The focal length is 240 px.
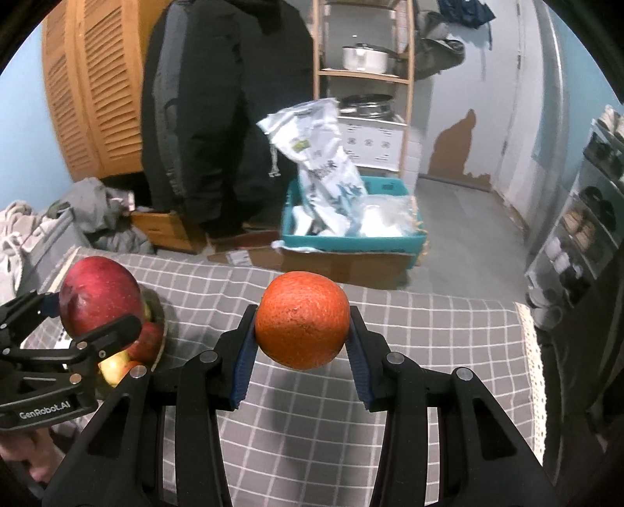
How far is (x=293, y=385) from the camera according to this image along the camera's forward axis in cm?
30.5

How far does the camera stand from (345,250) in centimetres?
55.6

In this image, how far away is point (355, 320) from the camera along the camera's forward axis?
0.10 m

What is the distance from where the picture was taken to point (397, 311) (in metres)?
0.37

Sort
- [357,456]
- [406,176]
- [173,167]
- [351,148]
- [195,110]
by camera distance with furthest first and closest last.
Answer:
[406,176] → [351,148] → [173,167] → [195,110] → [357,456]

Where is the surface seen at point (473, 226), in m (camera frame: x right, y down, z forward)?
(0.979, -0.151, 1.112)

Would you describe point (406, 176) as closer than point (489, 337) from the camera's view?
No

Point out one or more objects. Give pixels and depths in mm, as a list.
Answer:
- checked tablecloth [410,324]: 354 mm

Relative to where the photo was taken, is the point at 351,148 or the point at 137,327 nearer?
the point at 137,327

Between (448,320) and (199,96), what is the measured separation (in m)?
0.70

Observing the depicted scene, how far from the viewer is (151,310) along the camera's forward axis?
375mm

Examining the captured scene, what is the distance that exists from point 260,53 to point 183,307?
62.1cm

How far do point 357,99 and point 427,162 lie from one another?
0.95m

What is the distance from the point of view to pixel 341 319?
9.5cm

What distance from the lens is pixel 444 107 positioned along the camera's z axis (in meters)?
1.11

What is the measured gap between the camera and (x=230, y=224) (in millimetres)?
914

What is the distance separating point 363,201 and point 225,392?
1.809ft

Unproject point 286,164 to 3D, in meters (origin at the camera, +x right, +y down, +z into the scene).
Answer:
(-0.040, -0.238, 0.622)
